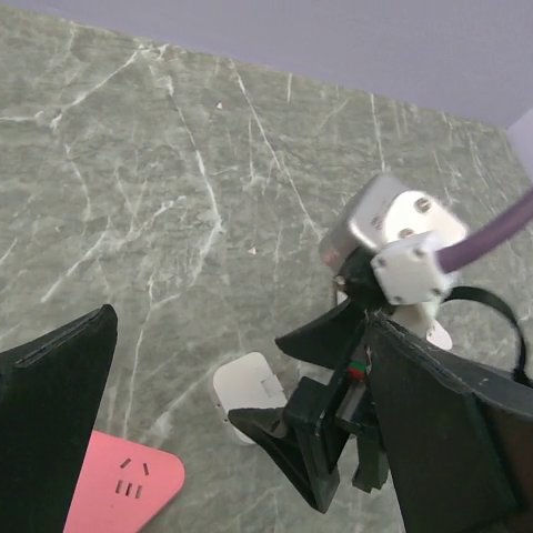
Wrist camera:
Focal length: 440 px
1. whats the distance to the pink block at <124, 494> from the gripper fingers
Answer in a sentence.
The pink block at <124, 494> lies roughly 7.2 inches from the fingertips.
